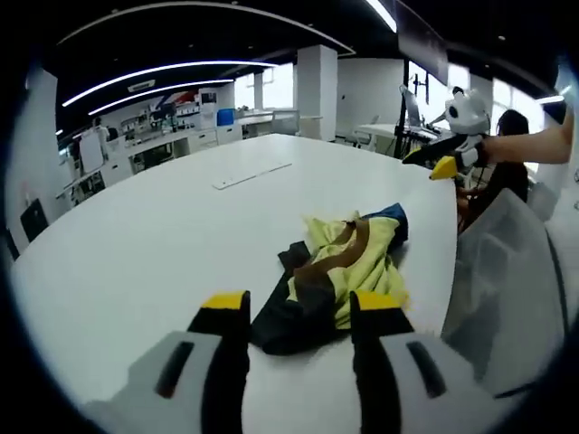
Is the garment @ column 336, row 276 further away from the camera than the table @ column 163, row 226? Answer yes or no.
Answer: no
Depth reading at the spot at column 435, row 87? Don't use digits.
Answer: two hundred sixty-seven centimetres
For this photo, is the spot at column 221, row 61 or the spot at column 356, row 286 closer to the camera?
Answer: the spot at column 356, row 286
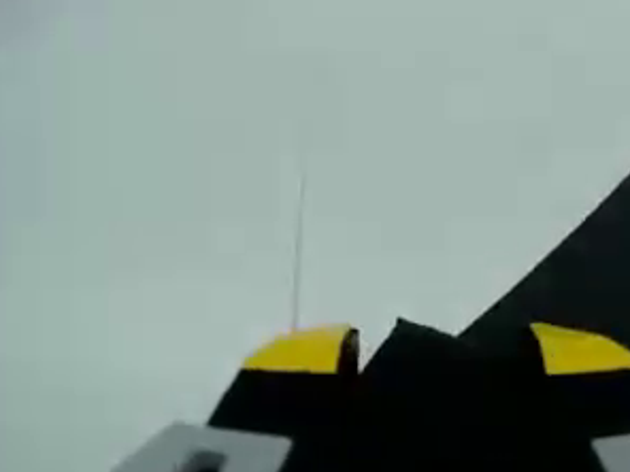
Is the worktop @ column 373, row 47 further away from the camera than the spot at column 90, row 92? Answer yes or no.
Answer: no
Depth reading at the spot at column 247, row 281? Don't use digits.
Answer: nineteen centimetres
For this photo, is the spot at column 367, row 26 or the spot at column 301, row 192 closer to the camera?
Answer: the spot at column 301, row 192
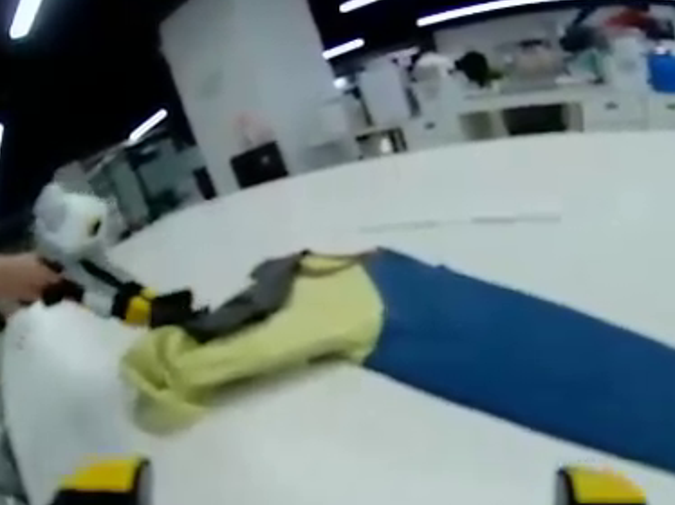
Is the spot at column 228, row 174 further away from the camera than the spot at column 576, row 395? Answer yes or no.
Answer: yes
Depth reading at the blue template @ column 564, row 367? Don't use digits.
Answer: twenty-one centimetres
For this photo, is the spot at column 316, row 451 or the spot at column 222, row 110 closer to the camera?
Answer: the spot at column 316, row 451
